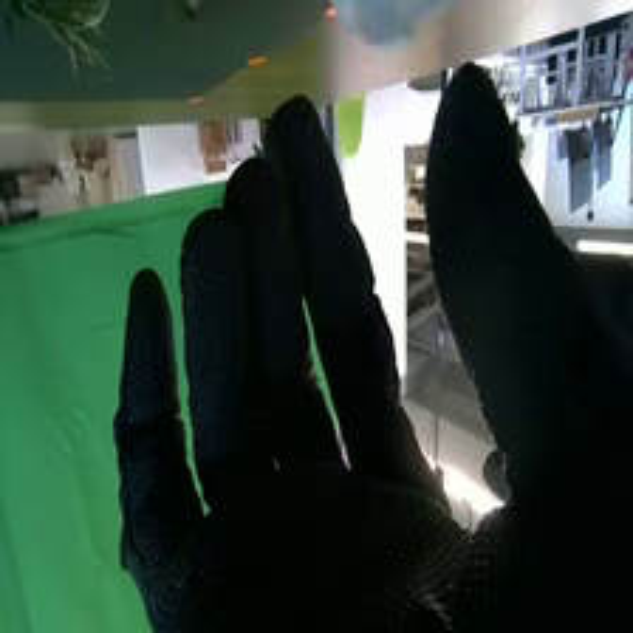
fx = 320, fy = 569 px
Operator: what depth is the green cloth at <86, 368> at
Use a full sentence.
Robot: By my estimate, the green cloth at <86, 368> is 31.8 inches from the camera.
Operator: From this vantage point, how far off is pixel <43, 592>? Tell me briefly.
Robot: The distance from the camera to pixel <43, 592> is 31.4 inches.
Operator: depth from camera for pixel <1, 323>
Tell me briefly.
Robot: Pixel <1, 323> sits 27.4 inches from the camera.
Operator: How far does the camera sit from pixel <137, 216>? Tell me briefly.
Robot: The range from the camera to pixel <137, 216> is 33.4 inches.
Operator: Depth reading at pixel <162, 216>? Tell me briefly.
Robot: Measured from the camera, pixel <162, 216> is 34.8 inches away.
Operator: 20 inches — is pixel <35, 478> closer than that to the camera? Answer yes or no.
Robot: no
Operator: I'd like the distance from the camera to pixel <35, 422>. Tell me briefly.
Robot: The range from the camera to pixel <35, 422> is 29.6 inches.
Operator: camera to pixel <57, 238> distance pls
Tell me briefly.
Robot: The depth at pixel <57, 238> is 29.5 inches.
